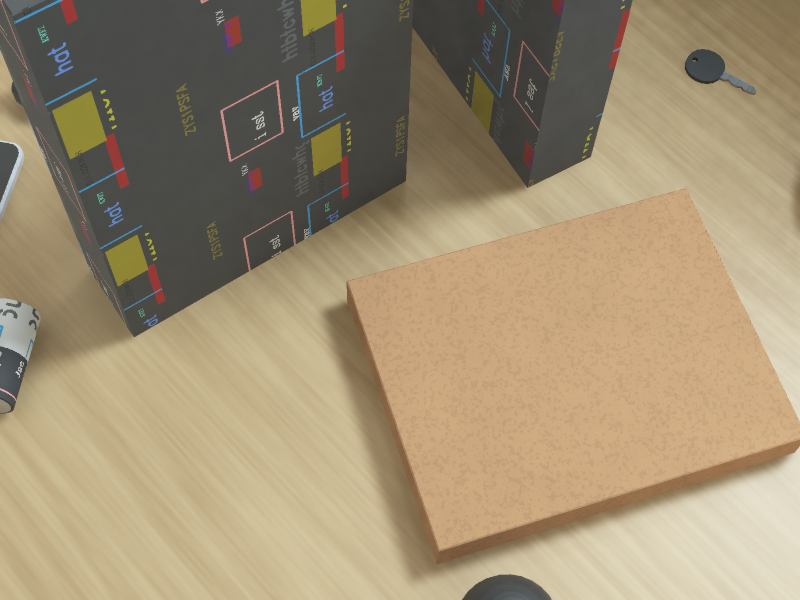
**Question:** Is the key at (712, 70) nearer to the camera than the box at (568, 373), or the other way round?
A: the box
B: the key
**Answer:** A: the box

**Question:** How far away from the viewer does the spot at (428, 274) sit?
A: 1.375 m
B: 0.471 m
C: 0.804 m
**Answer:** C: 0.804 m

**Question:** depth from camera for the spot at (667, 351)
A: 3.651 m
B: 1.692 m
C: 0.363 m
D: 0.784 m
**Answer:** D: 0.784 m

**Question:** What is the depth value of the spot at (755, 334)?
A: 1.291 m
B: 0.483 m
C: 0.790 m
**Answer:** C: 0.790 m

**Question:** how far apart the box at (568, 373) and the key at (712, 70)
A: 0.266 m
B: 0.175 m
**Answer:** A: 0.266 m

